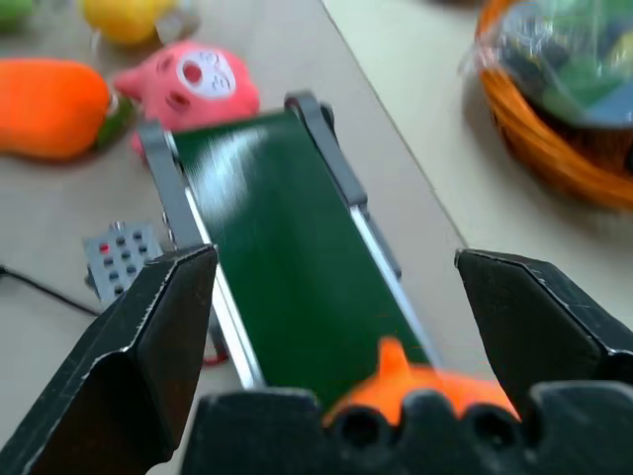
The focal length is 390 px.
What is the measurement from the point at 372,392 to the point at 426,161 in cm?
23.3

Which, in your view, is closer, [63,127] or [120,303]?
[120,303]

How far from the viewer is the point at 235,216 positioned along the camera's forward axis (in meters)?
0.206

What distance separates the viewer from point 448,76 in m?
0.401

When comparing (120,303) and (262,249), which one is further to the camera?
(262,249)

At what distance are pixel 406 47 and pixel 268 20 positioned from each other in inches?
5.69

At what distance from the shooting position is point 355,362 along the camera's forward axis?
18.2 centimetres

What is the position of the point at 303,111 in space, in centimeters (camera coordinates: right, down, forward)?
(-0.6, -7.8, 24.7)

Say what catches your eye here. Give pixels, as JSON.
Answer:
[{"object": "toy", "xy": [421, 387]}]

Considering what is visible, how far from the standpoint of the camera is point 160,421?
2.55 inches

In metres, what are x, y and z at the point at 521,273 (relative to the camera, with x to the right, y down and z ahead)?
(0.041, 0.008, 0.076)

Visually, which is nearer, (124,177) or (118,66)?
(124,177)

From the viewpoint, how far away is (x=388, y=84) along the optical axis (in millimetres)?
378

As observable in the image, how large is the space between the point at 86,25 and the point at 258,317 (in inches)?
12.30

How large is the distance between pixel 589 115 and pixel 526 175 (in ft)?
0.223

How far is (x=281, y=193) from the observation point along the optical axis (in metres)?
0.219

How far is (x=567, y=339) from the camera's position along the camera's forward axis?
0.212 ft

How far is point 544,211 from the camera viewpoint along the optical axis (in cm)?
34.0
